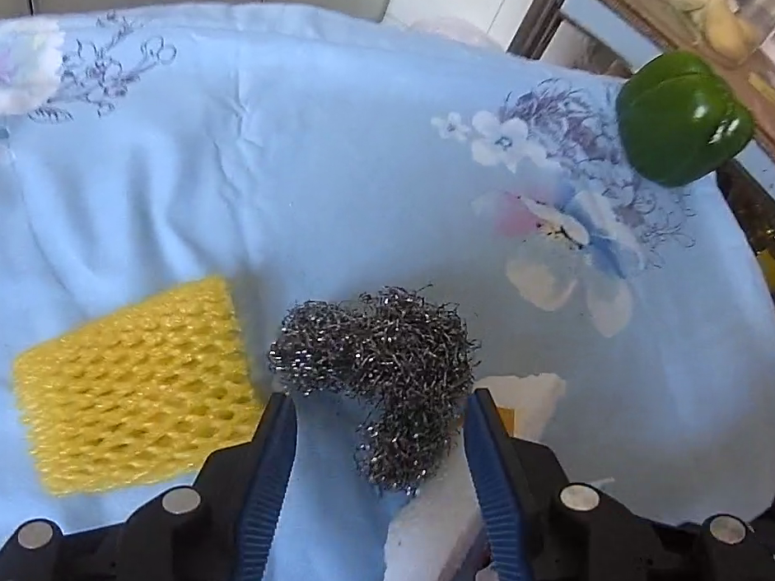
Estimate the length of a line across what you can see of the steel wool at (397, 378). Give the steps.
Real size: about 5.9 cm
Endpoints: (331, 302), (453, 441)
Size in the image = sqrt((453 - 331)^2 + (441 - 302)^2) = 185 px
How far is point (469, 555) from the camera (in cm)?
14.9
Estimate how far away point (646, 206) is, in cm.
28.8
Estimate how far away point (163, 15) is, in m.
0.24
